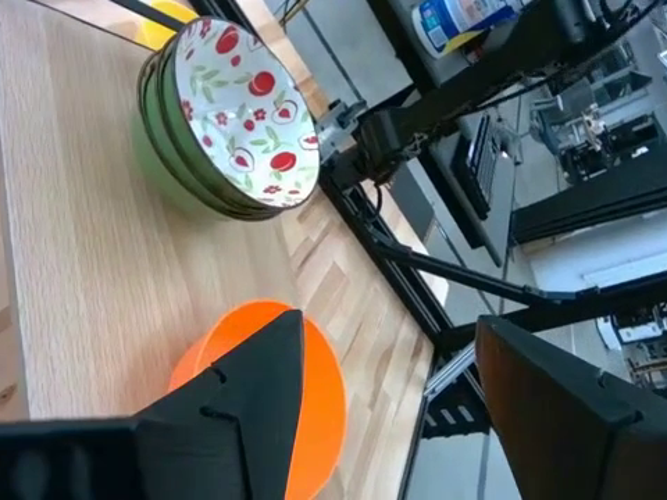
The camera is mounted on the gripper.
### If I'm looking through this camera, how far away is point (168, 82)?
24.1 cm

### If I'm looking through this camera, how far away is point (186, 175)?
24.5 cm

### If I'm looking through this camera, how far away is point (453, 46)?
87.9 cm

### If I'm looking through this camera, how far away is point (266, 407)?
7.2 cm

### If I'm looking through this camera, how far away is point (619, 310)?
65.5 cm

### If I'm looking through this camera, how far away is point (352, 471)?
57.2 cm

